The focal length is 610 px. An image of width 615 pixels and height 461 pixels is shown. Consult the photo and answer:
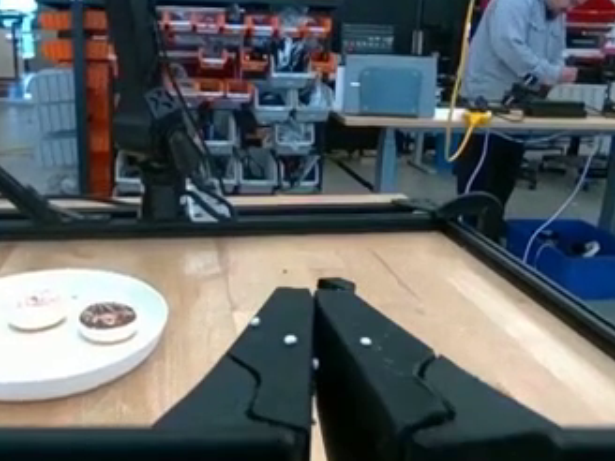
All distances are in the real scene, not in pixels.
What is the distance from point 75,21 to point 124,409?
8.218ft

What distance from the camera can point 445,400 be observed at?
66 millimetres

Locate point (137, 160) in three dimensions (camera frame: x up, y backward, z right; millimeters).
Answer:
(87, -725, -210)

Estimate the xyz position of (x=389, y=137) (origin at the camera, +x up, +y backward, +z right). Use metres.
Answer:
(0.366, -2.396, 0.312)

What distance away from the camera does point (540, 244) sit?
2.561 metres

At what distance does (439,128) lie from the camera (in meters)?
2.194

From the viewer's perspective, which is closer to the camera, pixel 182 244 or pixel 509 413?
pixel 509 413

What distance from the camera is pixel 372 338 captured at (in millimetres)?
82

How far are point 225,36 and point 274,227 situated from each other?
1759 mm

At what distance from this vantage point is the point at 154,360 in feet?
1.550

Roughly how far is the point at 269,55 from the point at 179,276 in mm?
1913

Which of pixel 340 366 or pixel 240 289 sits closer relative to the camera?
pixel 340 366

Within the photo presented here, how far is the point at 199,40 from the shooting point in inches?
91.37

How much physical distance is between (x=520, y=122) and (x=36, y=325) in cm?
212.2

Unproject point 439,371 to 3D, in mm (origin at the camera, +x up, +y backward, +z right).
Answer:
(-16, -73, 15)

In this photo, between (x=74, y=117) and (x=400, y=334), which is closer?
(x=400, y=334)

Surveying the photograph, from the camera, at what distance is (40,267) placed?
2.084 feet

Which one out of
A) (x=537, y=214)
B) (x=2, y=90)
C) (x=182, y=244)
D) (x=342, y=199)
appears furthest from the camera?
(x=2, y=90)

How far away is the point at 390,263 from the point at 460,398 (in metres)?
0.647

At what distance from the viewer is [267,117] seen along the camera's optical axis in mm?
2342

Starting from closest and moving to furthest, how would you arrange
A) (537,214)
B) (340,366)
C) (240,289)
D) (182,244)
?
(340,366) < (240,289) < (182,244) < (537,214)

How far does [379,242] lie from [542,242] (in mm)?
2009

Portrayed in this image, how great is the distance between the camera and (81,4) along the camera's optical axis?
2493 millimetres
